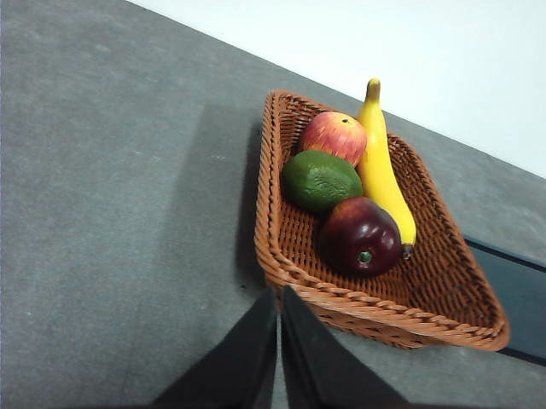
Jaw opening for the glossy dark maroon plum (cm)? Just the number.
6.3
From this vantage point, how far off is the yellow banana (cm)? Just the number.
41.1
Report the depth value at the glossy dark maroon plum. Use cm. Just the number.
29.4
